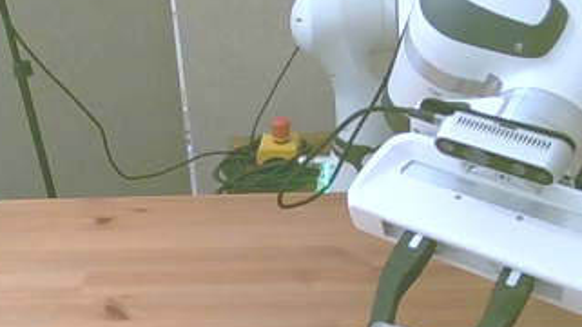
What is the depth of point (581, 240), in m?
0.46
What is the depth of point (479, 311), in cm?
45.8
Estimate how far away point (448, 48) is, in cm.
52.7
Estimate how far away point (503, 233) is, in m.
0.48
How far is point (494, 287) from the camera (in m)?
0.47
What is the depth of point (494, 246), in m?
0.47
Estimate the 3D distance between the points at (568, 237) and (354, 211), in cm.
15.0
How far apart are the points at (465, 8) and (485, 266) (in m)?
0.19
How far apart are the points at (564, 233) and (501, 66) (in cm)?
13.8
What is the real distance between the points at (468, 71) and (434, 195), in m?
0.10
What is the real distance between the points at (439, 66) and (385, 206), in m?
0.12
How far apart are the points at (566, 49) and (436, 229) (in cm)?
16.6
